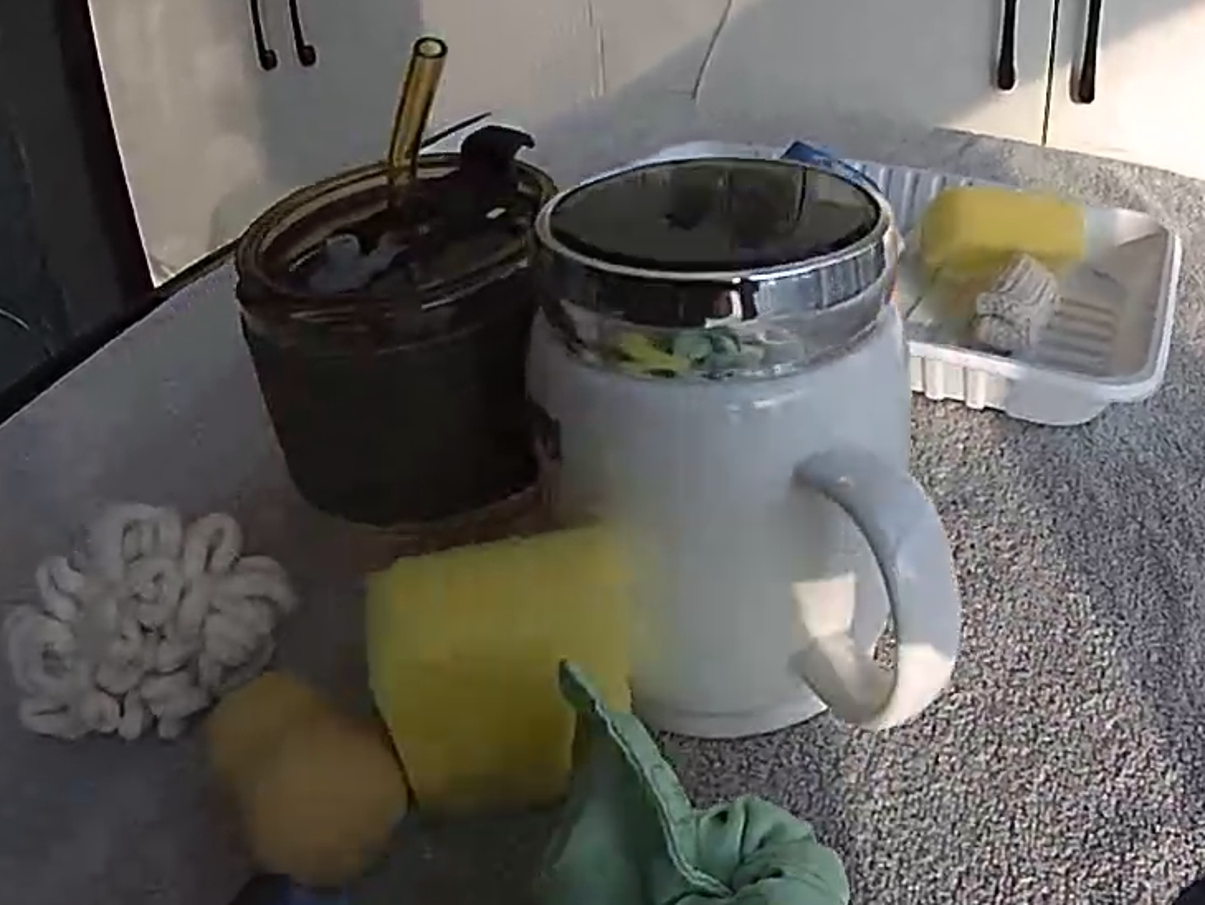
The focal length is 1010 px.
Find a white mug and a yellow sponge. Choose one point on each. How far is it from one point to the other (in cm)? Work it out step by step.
White mug: pixel (771, 515), depth ≈ 20.6 cm
Yellow sponge: pixel (468, 634), depth ≈ 18.7 cm
Gap across the image ≈ 6.2 cm
Depth gap = 20.6 − 18.7 = 1.9 cm
Total distance = √(gap across the image² + depth gap²) = √(6.2² + 1.9²) = 6.5 cm
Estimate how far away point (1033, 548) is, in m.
0.305
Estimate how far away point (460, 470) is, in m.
0.246
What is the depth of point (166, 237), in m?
1.148
